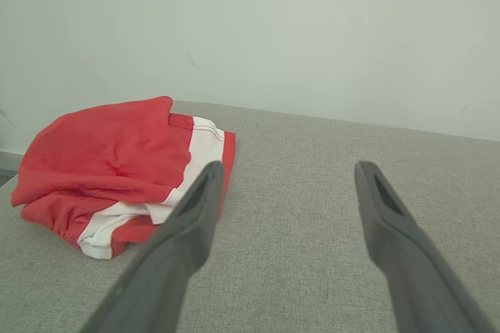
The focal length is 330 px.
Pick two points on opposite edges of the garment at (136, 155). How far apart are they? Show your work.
Real span ≈ 17.2 cm
Edge pixels: (38, 223), (192, 117)
Span in the image = sqrt((192 - 38)^2 + (223 - 117)^2) = 187 px
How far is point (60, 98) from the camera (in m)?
0.699
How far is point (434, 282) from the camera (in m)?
0.062
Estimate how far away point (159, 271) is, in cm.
6.8
